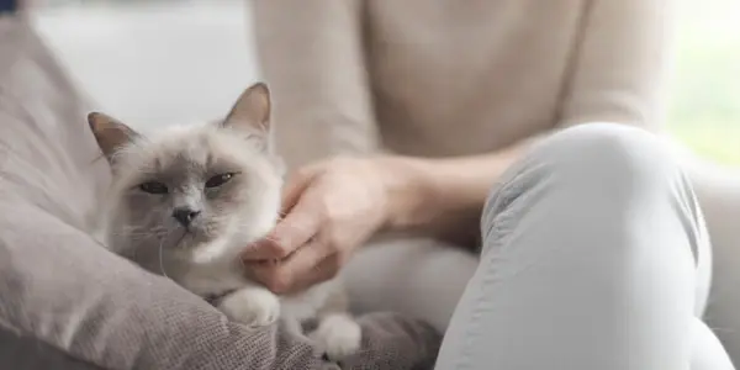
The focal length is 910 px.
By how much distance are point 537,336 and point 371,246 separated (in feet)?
1.53

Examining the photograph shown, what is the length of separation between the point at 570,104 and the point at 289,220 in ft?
1.43

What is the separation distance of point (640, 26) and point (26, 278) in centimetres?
75

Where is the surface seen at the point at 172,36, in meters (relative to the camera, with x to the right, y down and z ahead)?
(-0.35, -0.26, 1.62)

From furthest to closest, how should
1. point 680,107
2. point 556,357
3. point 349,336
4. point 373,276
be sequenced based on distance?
point 680,107
point 373,276
point 349,336
point 556,357

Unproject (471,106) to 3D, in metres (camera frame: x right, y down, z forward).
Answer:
(0.13, -0.10, 1.15)

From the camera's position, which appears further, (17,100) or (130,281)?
(17,100)

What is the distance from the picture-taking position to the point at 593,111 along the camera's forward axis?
1.06 m

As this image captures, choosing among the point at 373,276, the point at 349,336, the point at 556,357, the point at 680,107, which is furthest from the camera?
the point at 680,107

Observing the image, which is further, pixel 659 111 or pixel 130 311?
pixel 659 111

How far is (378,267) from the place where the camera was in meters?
1.02

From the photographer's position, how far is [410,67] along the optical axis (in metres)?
1.17

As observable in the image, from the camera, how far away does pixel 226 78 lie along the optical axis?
1.65m

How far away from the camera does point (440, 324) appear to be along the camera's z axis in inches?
36.1

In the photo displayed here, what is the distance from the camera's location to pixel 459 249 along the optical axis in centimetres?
105

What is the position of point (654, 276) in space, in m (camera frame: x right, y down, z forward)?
(0.20, 0.06, 0.63)

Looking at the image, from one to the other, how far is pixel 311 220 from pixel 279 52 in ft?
1.10

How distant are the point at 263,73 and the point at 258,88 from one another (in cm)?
33

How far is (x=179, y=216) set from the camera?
76 cm

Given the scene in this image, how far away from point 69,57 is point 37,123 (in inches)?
17.6

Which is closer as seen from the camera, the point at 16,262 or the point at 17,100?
the point at 16,262

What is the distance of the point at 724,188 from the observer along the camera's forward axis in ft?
3.18

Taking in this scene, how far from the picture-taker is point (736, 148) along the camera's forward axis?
1621 millimetres
